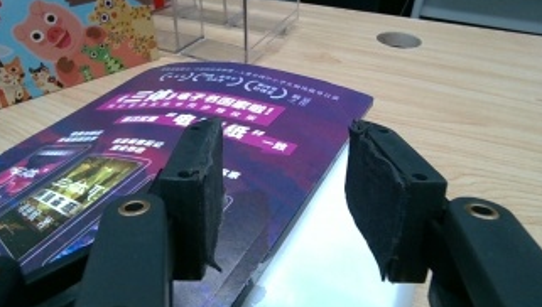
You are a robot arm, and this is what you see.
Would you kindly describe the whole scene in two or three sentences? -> Two black gripper fingers reach over a light wood-grain table. Beneath and beyond them lies a purple printed magazine or leaflet with white text and pink banners, next to a plain white surface. Farther back are a colorful item with cartoon animals and a clear plastic holder.
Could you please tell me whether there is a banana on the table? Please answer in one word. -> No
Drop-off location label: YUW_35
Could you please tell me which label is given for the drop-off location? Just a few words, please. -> YUW_35
Quick sanity check: the picture book at x=9, y=27 more than 0.57 meters out from the camera? -> no
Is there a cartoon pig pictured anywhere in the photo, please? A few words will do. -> Yes, there is.
Next: the point at x=330, y=272 or the purple magazine at x=135, y=154, which is closer to the camera? -> the point at x=330, y=272
